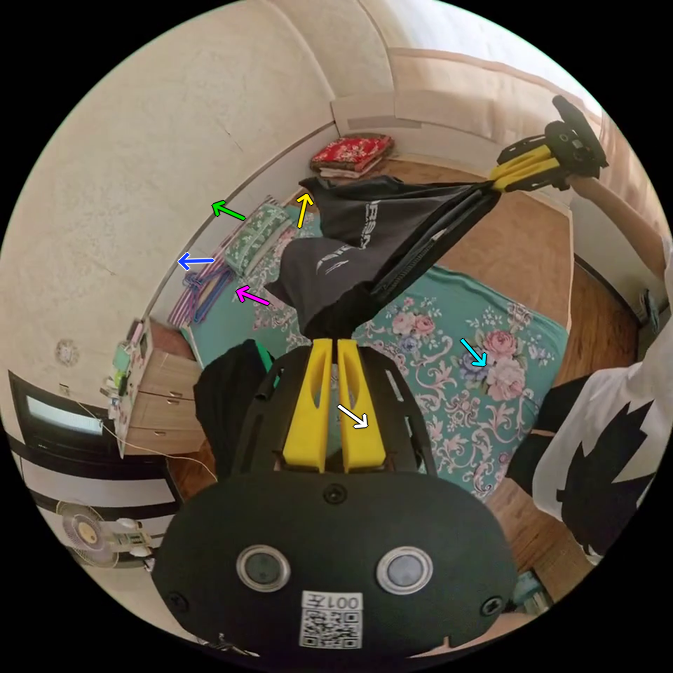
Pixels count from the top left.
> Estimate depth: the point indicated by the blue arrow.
96.4 cm.
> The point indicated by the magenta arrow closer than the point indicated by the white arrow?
No.
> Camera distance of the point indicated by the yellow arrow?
112.2 cm.
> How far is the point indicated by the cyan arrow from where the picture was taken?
48.0 cm.
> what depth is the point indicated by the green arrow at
93.6 cm.
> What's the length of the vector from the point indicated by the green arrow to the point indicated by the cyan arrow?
161.8 cm.
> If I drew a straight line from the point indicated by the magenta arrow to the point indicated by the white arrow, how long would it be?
113.7 cm.
